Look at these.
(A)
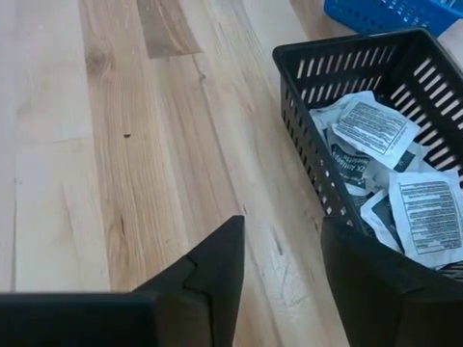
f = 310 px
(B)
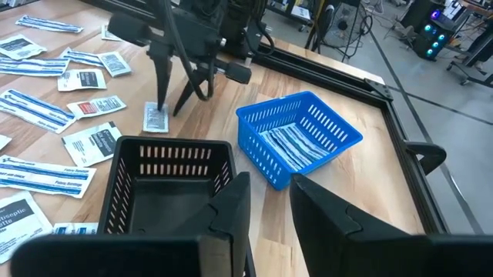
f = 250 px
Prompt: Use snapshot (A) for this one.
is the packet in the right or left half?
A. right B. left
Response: A. right

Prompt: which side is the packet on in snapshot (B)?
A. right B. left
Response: B. left

